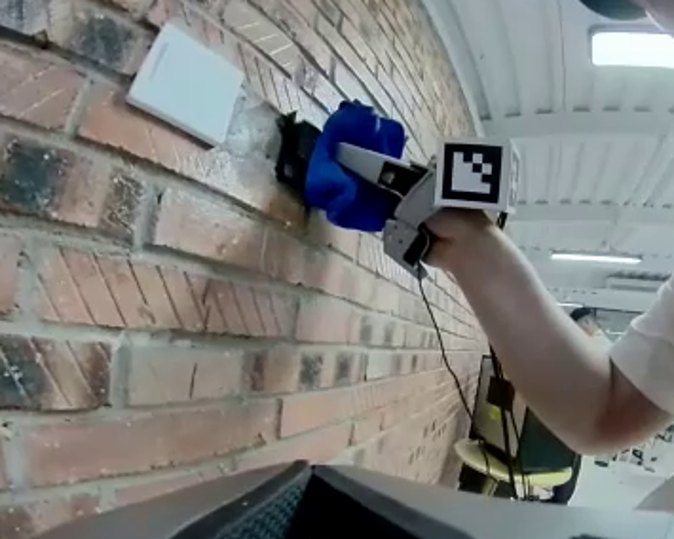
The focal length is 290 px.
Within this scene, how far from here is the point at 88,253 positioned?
6.01 inches

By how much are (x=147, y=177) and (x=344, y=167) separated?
0.214 metres

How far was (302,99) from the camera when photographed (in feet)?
1.122

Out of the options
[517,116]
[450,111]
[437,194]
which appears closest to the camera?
[437,194]

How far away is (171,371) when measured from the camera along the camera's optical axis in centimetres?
19.8

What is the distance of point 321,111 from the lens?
37.3 centimetres

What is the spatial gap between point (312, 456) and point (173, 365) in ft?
0.849

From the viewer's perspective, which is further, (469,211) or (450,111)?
(450,111)

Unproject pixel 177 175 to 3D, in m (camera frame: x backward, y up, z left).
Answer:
(-0.210, 0.080, 0.125)

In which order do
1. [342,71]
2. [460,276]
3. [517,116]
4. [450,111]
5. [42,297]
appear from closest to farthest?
[42,297] → [460,276] → [342,71] → [450,111] → [517,116]

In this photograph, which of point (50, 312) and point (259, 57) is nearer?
point (50, 312)

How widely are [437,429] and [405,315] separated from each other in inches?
27.09

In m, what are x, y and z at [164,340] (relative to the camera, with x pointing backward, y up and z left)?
(-0.195, -0.052, 0.135)

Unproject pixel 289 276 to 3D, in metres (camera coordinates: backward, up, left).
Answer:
(-0.317, -0.007, 0.053)

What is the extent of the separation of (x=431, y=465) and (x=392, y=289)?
36.31 inches

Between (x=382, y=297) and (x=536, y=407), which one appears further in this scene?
(x=382, y=297)

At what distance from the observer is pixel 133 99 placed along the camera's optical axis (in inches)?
6.80

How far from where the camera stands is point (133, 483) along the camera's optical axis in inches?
6.08

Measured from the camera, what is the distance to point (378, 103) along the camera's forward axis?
20.33 inches

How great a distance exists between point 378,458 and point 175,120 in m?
0.667

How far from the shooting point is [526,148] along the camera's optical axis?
2182mm

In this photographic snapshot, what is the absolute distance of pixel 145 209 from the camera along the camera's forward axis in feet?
0.616

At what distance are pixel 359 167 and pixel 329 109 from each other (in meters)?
0.134
